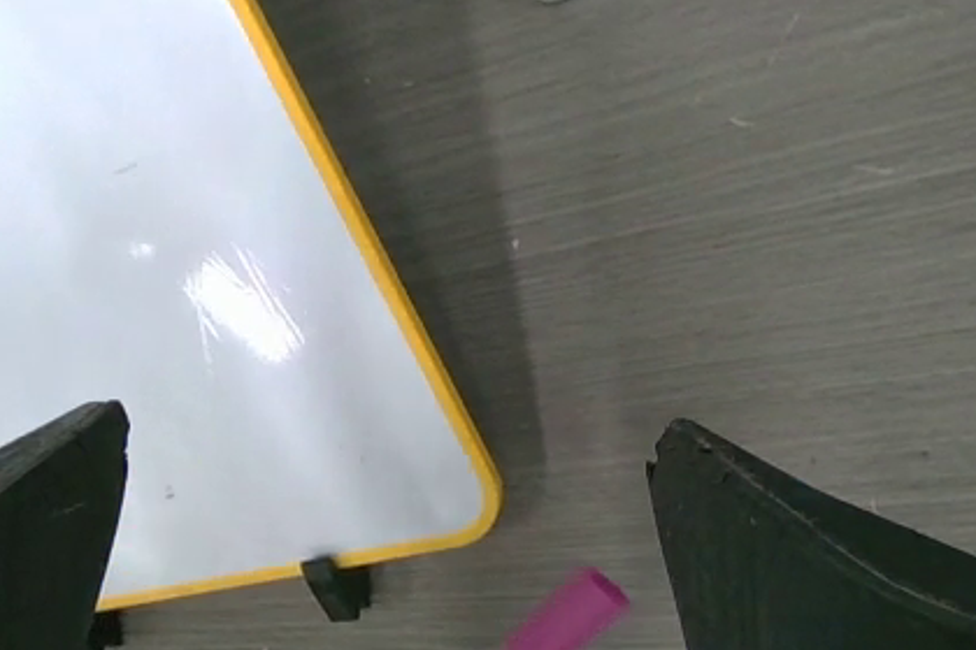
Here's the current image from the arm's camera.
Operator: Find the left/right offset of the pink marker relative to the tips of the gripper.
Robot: 5 cm to the right
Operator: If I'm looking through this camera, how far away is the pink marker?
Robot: 21 cm
